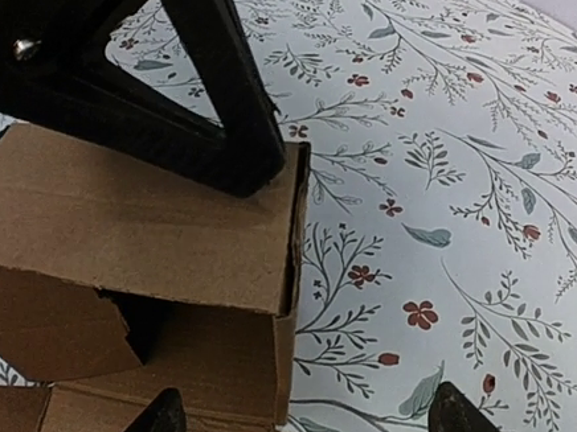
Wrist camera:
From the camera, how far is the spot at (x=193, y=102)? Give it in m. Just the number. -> 0.311
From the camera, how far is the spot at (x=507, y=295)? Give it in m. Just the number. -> 0.216
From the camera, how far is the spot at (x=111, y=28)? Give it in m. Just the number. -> 0.107
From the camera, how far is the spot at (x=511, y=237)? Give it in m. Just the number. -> 0.240
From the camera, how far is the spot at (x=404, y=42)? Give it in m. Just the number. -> 0.379
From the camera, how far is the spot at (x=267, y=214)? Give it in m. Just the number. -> 0.118
